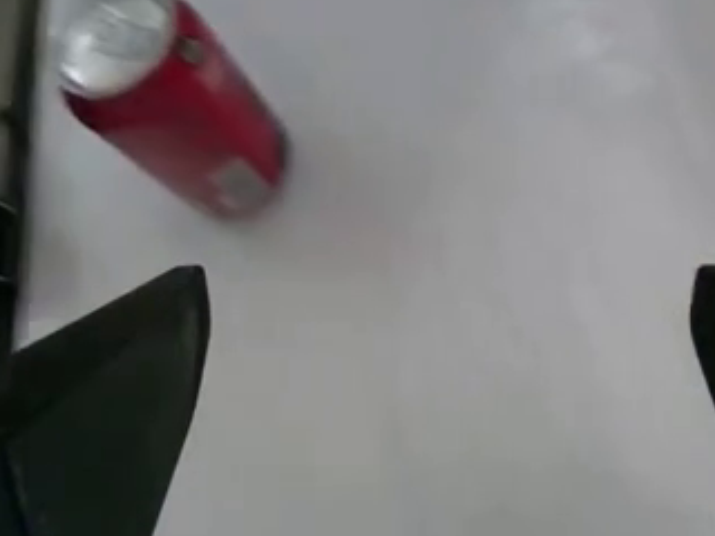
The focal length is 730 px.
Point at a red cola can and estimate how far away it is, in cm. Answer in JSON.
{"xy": [159, 94], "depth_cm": 28.1}
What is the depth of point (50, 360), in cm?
7.4
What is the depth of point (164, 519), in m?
0.332
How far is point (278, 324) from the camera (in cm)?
35.6
